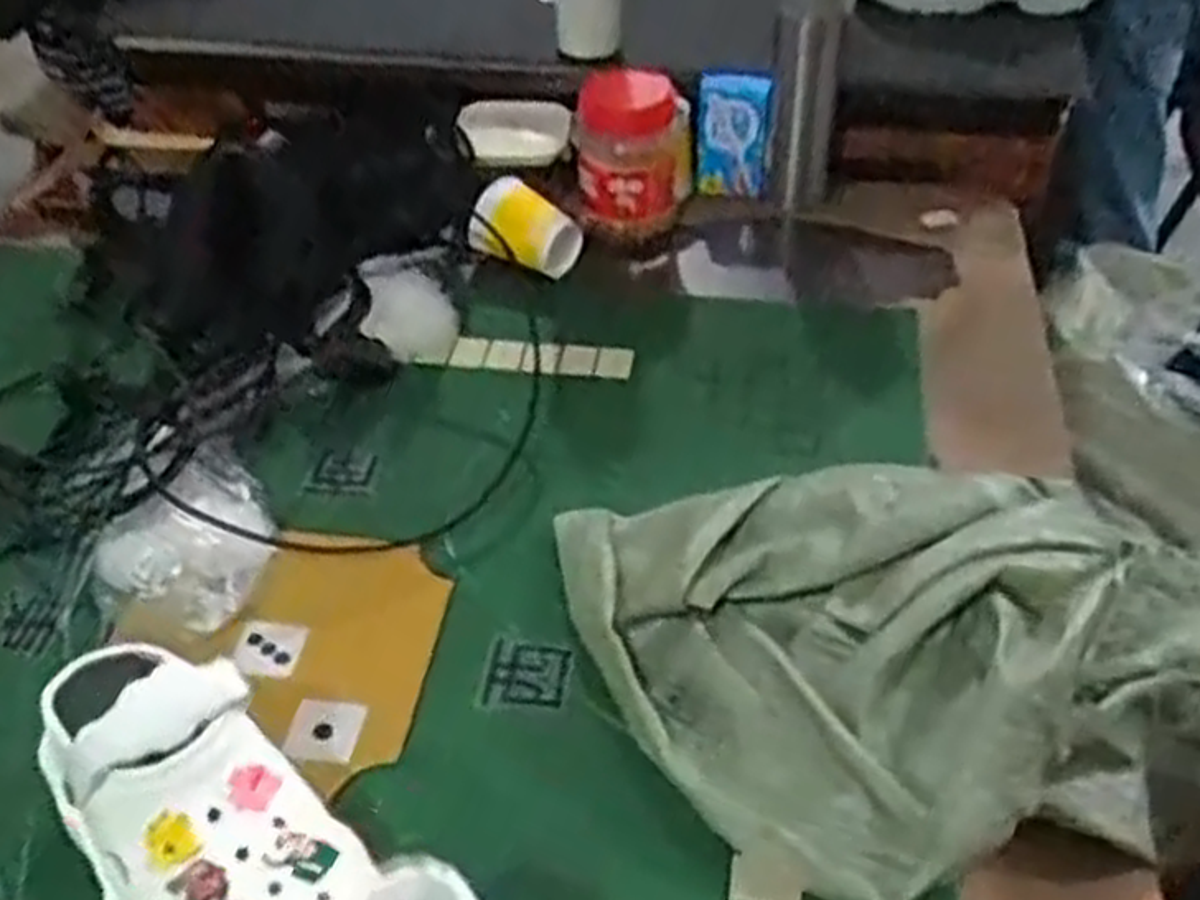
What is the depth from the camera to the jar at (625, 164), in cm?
115.2
